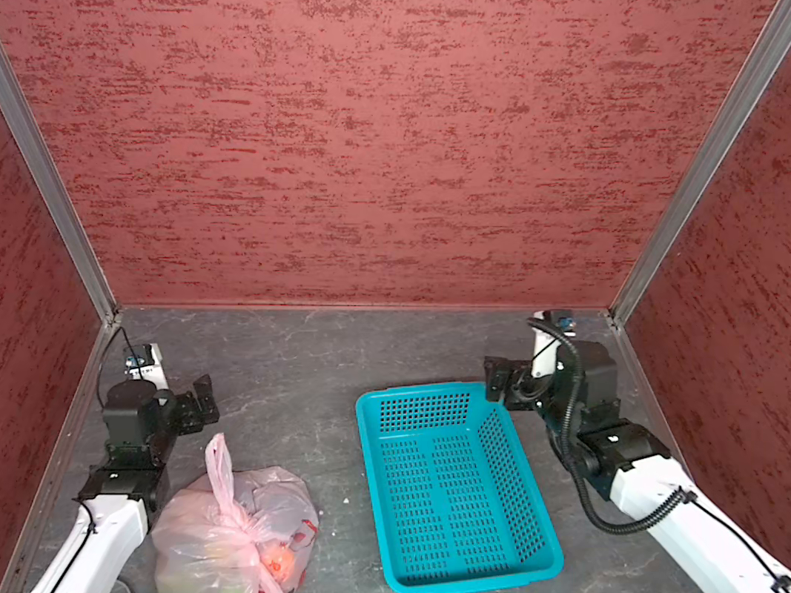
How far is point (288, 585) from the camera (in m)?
0.809
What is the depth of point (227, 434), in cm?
103.5
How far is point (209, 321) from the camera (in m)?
1.218
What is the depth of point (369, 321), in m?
1.226
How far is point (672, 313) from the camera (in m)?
1.096
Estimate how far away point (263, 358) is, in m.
1.150
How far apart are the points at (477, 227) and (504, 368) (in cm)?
45.8
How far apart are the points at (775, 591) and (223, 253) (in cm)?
102.8
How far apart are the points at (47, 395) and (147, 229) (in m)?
0.383
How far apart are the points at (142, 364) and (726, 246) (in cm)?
100.6
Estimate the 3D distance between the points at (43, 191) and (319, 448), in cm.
70.9
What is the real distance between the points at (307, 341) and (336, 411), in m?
0.202
